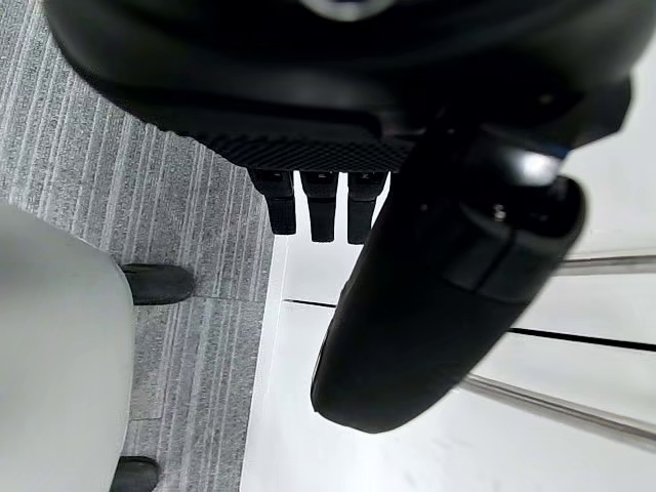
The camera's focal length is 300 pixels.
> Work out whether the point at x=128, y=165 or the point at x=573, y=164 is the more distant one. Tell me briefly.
The point at x=128, y=165 is more distant.
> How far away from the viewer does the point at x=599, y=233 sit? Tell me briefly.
I'd say 13.7 cm.
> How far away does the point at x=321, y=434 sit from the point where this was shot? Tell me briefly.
Somewhere near 34.0 cm.
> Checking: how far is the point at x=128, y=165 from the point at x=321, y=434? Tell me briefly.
Estimated: 51.9 cm.
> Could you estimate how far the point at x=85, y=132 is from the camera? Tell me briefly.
I'd estimate 49.0 cm.
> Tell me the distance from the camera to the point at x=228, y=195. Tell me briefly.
That's 58.9 cm.
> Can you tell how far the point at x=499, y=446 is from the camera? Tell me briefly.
Depth: 16.4 cm.
